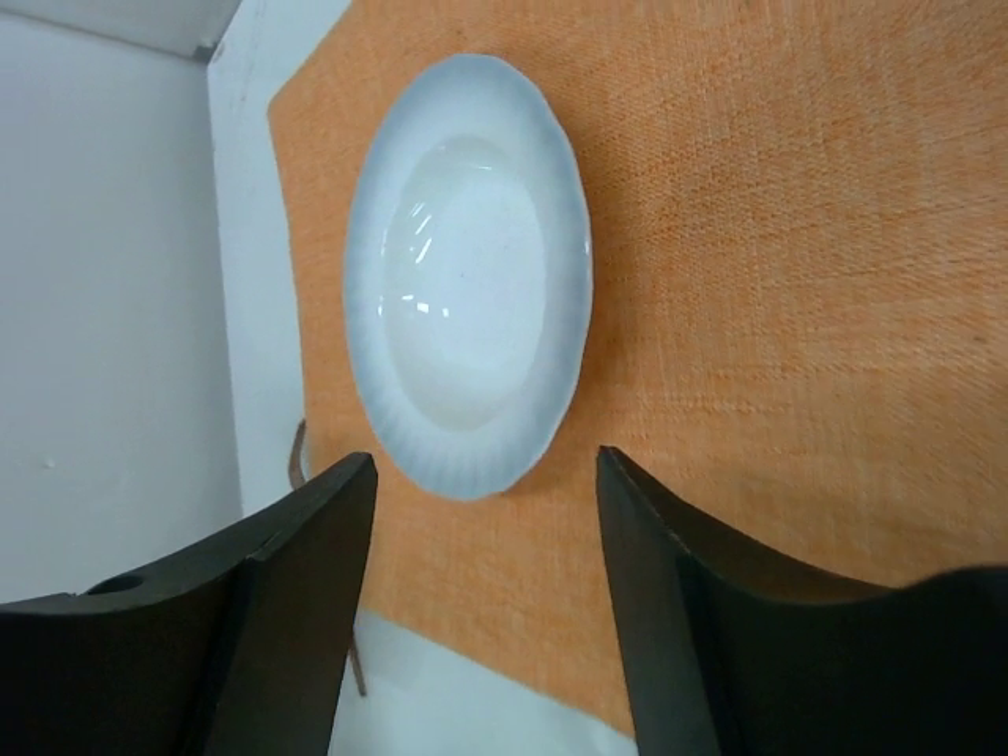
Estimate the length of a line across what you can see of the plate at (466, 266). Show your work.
Physical size ≈ 17.3 cm
Edges: (467, 54), (467, 500)
Size in pixels = 500 − 54 = 446 px
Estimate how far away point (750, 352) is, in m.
0.190
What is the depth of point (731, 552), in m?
0.083
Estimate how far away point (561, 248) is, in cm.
20.8
